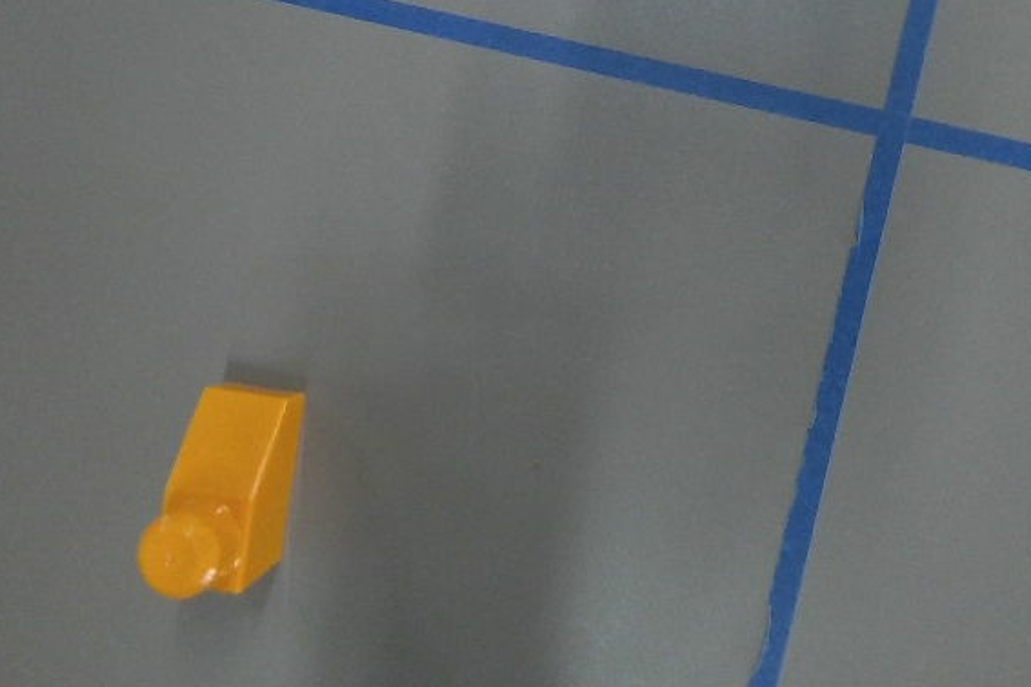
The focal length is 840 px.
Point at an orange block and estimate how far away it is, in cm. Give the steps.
Location: (219, 533)
Opposite edges: (204, 588), (235, 385)
Size in pixels = sqrt((235 - 204)^2 + (588 - 385)^2) = 205 px
Real size: about 6.9 cm
Distance = focal length * real size / size in pixels = 840 * 6.9 / 205 = 28.3 cm
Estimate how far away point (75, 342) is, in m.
0.322
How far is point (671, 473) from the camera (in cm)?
31.0
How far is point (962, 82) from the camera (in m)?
0.311
